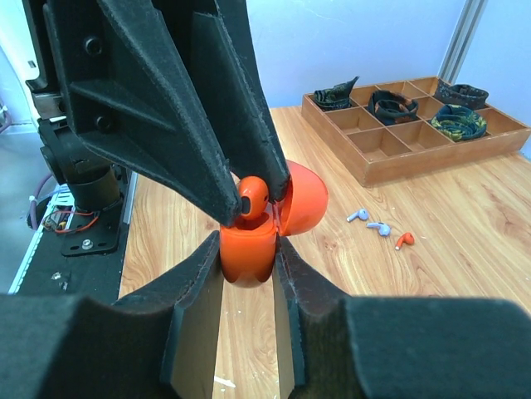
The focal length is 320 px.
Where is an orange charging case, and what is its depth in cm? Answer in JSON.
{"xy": [247, 244], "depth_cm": 10.7}
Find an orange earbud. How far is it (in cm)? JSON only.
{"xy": [406, 237], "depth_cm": 43.9}
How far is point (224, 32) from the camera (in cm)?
11.1
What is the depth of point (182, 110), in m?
0.102
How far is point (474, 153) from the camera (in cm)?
57.1
